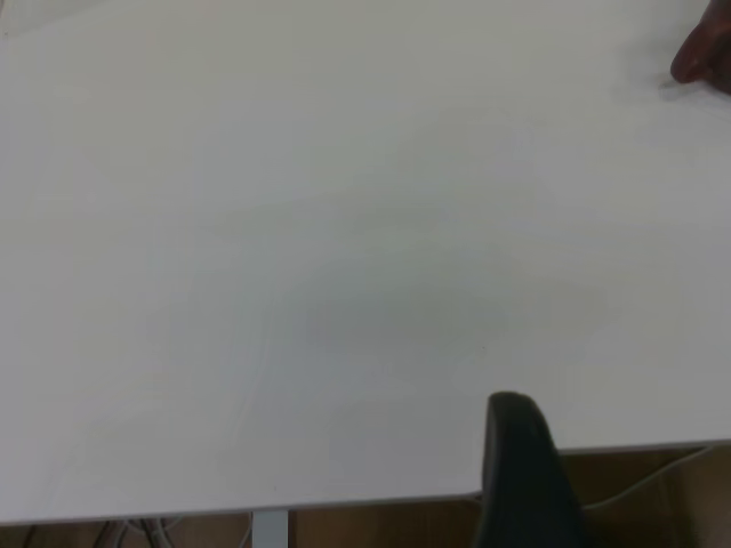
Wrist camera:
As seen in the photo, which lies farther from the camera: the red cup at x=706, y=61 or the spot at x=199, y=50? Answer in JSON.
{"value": "spot at x=199, y=50"}
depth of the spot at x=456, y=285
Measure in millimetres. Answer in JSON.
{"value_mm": 508}
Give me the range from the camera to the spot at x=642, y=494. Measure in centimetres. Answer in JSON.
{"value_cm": 103.7}
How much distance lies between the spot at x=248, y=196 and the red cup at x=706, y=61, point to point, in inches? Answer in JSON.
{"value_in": 14.3}
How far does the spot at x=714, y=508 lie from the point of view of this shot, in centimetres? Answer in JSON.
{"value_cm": 102.3}
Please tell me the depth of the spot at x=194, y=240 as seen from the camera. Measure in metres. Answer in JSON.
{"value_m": 0.539}
